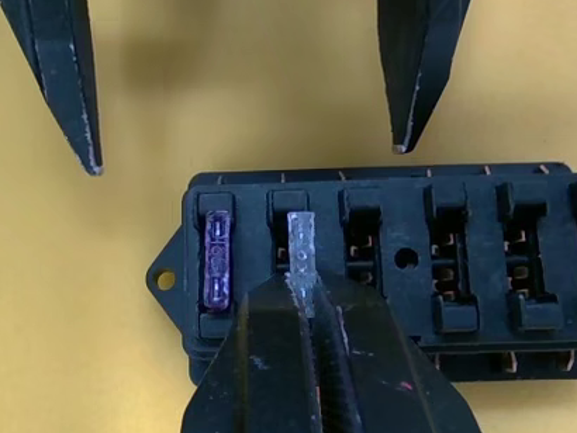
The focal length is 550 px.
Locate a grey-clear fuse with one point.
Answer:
(299, 257)

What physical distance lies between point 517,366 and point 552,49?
0.279 ft

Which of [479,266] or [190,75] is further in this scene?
[190,75]

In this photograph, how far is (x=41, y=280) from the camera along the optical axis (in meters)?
0.13

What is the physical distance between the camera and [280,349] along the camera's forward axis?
0.07 m

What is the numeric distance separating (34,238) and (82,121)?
3.8 cm

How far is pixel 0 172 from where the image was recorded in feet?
0.46

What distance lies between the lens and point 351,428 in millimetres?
61

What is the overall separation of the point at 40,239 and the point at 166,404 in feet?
0.17

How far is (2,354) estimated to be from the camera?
12.7 centimetres

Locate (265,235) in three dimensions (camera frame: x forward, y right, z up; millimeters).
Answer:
(111, -5, -4)

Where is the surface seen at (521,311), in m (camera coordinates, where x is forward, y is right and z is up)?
(0.103, 0.043, -0.018)

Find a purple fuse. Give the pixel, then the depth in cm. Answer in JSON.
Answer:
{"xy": [218, 260], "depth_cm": 10.6}

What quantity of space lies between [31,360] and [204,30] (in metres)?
0.10

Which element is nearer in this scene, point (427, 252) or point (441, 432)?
point (441, 432)

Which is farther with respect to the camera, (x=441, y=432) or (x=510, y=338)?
(x=510, y=338)

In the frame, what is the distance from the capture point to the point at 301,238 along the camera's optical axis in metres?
0.10

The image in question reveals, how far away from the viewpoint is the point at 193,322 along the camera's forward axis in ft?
0.35

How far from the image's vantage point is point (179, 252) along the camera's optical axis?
0.13 m
